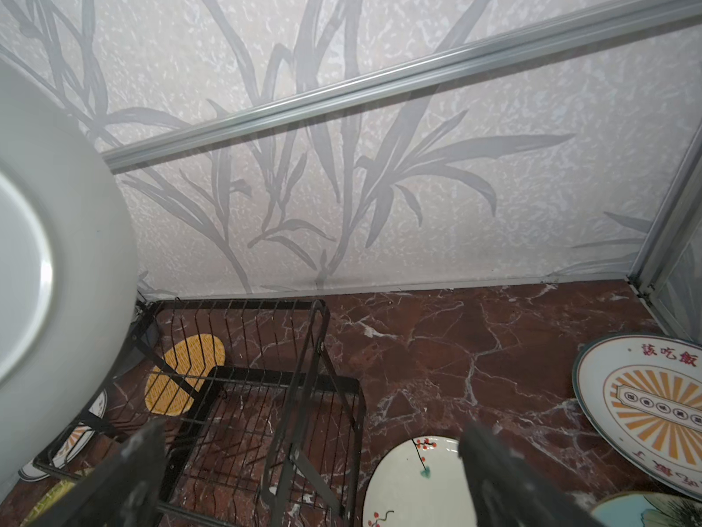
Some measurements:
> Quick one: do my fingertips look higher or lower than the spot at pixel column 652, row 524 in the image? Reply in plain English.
In the image, the fingertips appear higher than the spot at pixel column 652, row 524.
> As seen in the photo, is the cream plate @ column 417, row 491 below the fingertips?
Yes.
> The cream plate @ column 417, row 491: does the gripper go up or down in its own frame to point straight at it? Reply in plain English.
In the gripper frame, the vertical direction toward the cream plate @ column 417, row 491 is down.
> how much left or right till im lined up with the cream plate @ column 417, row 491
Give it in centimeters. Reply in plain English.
Compared with the fingertips, the cream plate @ column 417, row 491 sits off to the side by 14.1 centimeters to the right.
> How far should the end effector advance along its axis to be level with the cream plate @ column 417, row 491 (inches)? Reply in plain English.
Measured along the approach axis, the fingertips are short of the cream plate @ column 417, row 491 by 6.5 inches.
